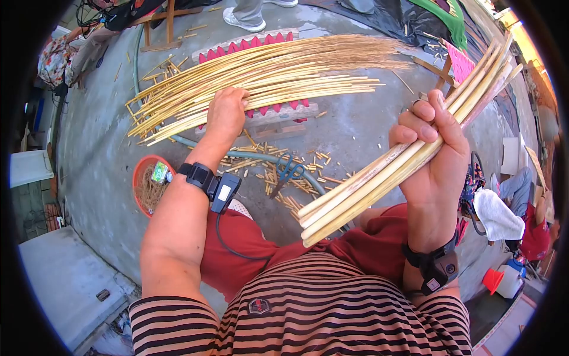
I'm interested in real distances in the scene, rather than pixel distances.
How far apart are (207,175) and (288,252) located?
24.2cm

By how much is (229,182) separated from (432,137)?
0.278m

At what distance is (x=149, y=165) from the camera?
0.609m

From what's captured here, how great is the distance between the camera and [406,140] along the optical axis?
0.130m

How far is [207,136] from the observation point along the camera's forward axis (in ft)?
0.930

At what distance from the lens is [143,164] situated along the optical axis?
59.5 cm

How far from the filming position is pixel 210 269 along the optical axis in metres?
0.303

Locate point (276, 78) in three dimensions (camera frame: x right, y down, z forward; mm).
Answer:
(-27, -220, 363)

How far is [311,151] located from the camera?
676mm

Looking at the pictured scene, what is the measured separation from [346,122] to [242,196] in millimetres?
494

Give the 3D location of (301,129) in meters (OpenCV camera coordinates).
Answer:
(0.043, -0.173, 0.633)

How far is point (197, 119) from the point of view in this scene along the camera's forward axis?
1.240 ft

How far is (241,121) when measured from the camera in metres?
0.313

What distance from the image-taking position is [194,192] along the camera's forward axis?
245 mm

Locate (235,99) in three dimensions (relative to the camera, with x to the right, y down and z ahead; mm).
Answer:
(-96, -140, 296)

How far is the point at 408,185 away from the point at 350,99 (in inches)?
24.20

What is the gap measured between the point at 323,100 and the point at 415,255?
0.631 meters
